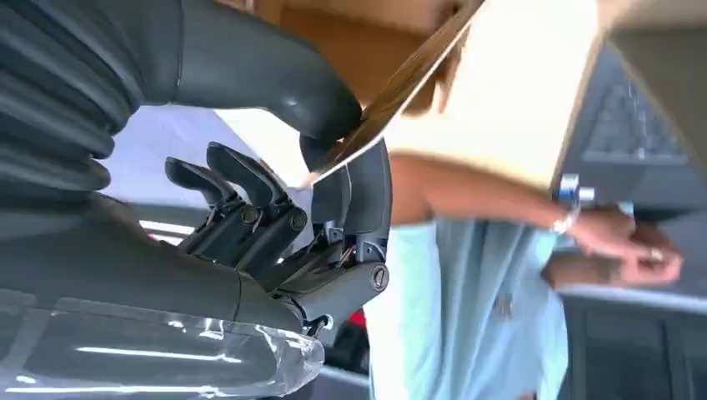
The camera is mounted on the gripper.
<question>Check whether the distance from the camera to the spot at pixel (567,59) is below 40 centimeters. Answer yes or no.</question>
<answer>Yes</answer>
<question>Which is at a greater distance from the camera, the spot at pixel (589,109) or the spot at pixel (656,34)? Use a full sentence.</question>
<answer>Between the spot at pixel (589,109) and the spot at pixel (656,34), the object deeper in the scene is the spot at pixel (589,109).</answer>
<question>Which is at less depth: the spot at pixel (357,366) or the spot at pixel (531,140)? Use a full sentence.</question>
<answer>Of the two, the spot at pixel (357,366) and the spot at pixel (531,140), the one nearest the camera is the spot at pixel (531,140).</answer>
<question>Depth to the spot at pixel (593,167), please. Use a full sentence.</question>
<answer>The z-distance from the camera to the spot at pixel (593,167) is 38.7 centimeters.</answer>
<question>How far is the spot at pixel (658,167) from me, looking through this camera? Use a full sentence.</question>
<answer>Along the camera's viewing axis, the spot at pixel (658,167) is 36.1 centimeters out.</answer>
